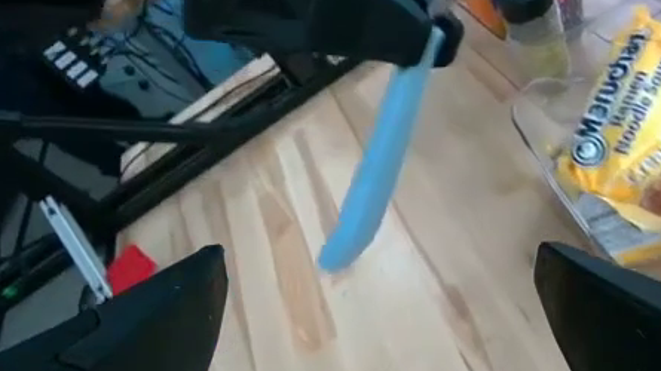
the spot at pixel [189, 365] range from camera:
9 centimeters
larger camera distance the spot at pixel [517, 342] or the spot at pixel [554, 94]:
the spot at pixel [554, 94]
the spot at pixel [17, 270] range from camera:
76 centimeters
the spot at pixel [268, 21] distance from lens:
15 centimeters
